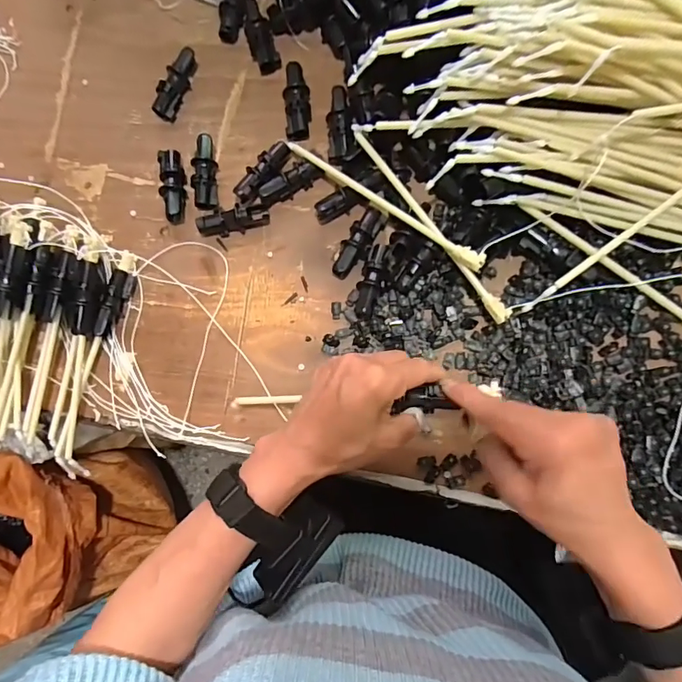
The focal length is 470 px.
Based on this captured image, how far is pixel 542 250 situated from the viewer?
0.41 metres

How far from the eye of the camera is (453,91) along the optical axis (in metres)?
0.40

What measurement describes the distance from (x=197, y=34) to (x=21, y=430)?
42.7 cm

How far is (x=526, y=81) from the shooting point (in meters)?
0.38

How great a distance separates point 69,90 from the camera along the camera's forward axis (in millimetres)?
491

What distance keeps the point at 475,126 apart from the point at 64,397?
42.6 cm

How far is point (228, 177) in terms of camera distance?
468 millimetres

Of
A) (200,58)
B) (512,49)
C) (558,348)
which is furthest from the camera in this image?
(200,58)

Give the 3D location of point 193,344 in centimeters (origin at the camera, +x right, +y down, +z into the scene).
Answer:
(-14.1, 0.4, 43.5)

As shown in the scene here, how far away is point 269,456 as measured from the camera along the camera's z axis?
11.75 inches

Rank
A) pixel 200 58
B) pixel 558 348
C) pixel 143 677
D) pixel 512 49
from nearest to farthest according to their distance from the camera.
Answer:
pixel 143 677, pixel 512 49, pixel 558 348, pixel 200 58

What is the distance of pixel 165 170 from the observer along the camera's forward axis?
17.79 inches

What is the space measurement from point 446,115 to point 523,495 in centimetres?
29.3

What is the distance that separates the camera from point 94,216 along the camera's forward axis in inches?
18.35

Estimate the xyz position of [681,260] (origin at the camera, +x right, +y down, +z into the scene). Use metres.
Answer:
(0.280, -0.063, 0.423)

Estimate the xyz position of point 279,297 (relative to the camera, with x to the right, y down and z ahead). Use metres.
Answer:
(-0.060, -0.039, 0.442)

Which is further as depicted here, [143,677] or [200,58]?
[200,58]

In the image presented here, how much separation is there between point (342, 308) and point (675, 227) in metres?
0.27

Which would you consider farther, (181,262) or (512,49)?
(181,262)

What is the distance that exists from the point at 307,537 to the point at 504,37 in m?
0.38

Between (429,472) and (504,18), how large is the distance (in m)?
0.34

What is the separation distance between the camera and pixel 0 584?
66.8cm
